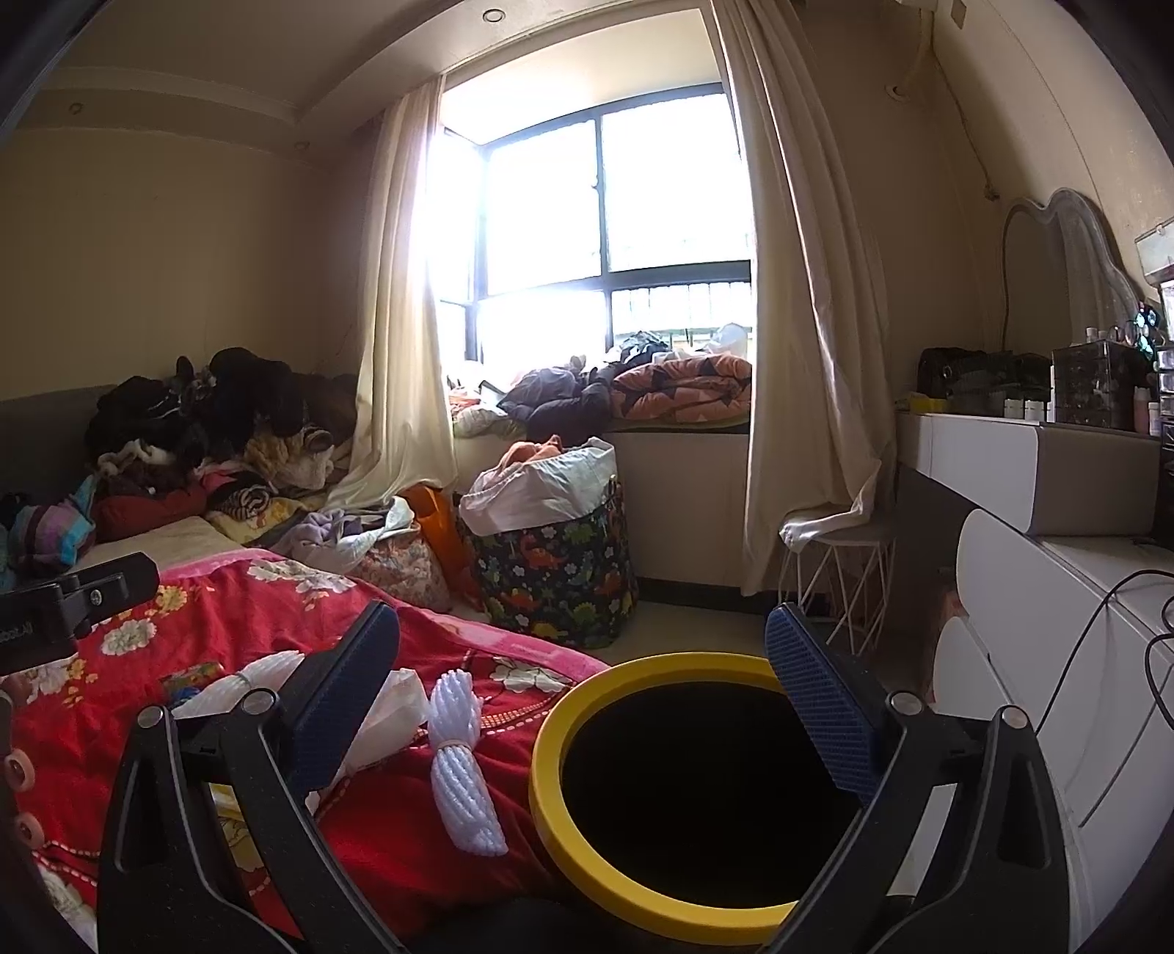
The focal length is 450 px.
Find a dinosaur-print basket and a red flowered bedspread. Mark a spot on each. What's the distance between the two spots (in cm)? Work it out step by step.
Dinosaur-print basket: pixel (556, 581), depth ≈ 127.7 cm
Red flowered bedspread: pixel (238, 607), depth ≈ 46.8 cm
Difference across the image ≈ 41.3 cm
Depth difference = 127.7 − 46.8 = 80.9 cm
Distance = √(difference across the image² + depth difference²) = √(41.3² + 80.9²) = 90.8 cm
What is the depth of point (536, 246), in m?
2.42
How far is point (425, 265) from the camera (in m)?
1.76
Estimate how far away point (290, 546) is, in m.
1.37
